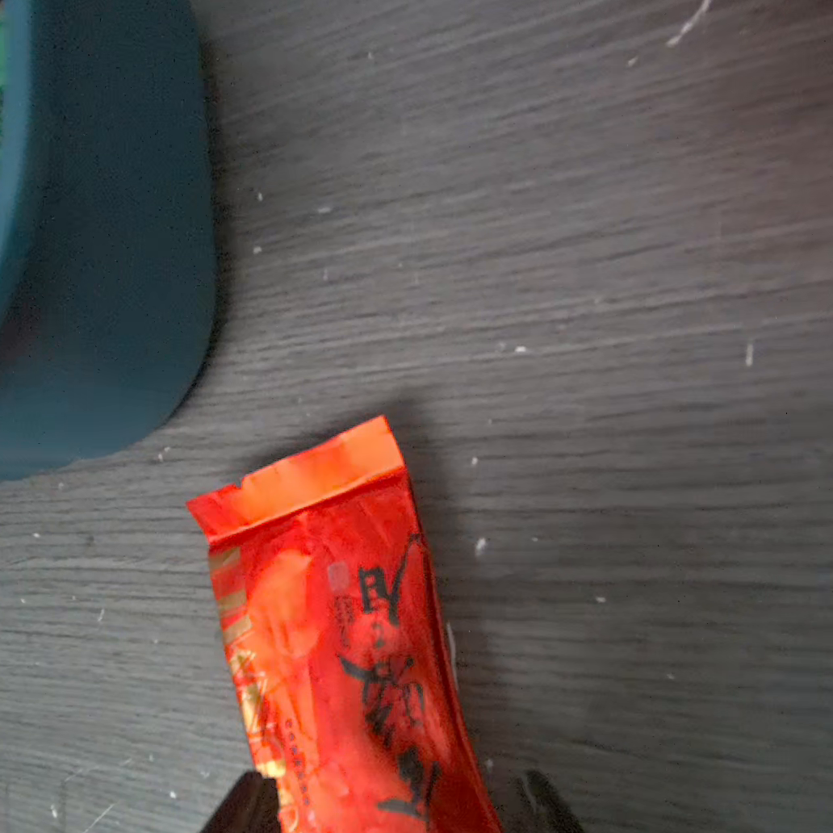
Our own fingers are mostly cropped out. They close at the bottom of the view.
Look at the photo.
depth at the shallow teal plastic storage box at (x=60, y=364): 11 cm
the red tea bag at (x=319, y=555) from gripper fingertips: 5 cm
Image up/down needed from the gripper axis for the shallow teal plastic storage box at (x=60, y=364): Up
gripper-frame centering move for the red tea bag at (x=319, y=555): 2 cm to the left; 2 cm up
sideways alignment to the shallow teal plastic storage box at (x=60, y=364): 7 cm to the left
